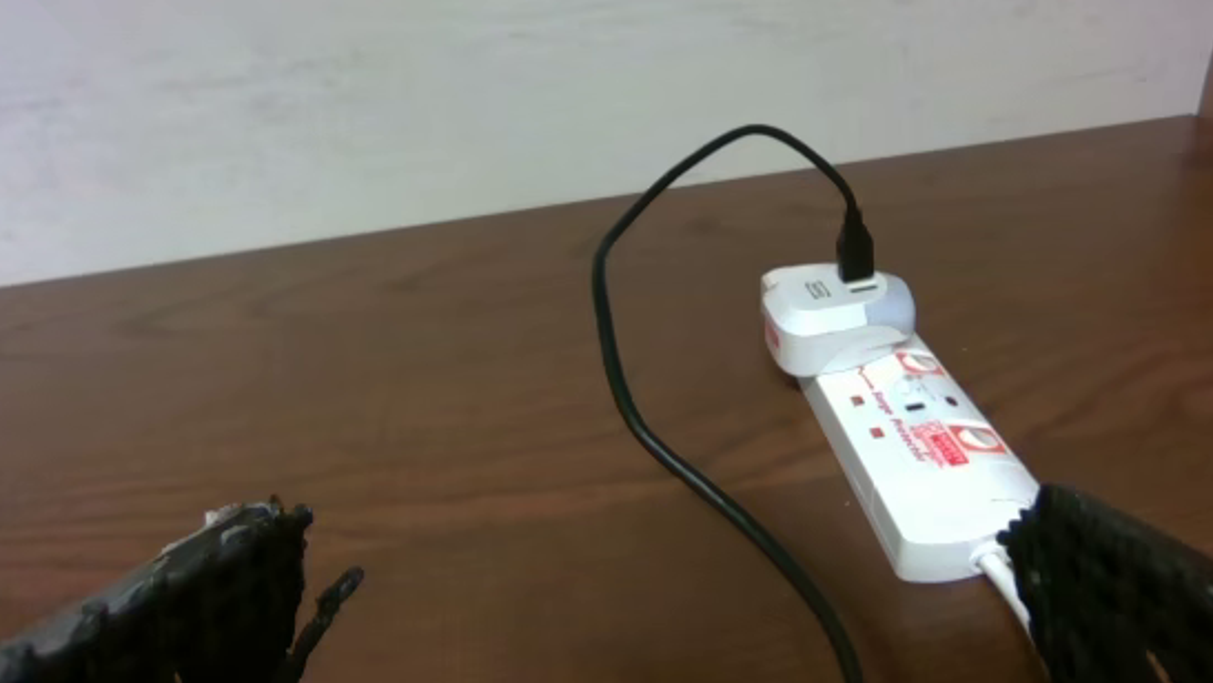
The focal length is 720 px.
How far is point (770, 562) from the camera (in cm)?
28.4
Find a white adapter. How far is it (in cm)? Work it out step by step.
Position in the image: (834, 322)
Edges: (767, 324), (914, 310)
Size in pixels = sqrt((914 - 767)^2 + (324 - 310)^2) = 148 px
Physical size ≈ 7.1 cm
Depth = focal length * physical size / size in pixels = 720 * 7.1 / 148 = 34.5 cm
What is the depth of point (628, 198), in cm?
61.4
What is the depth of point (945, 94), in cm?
61.3
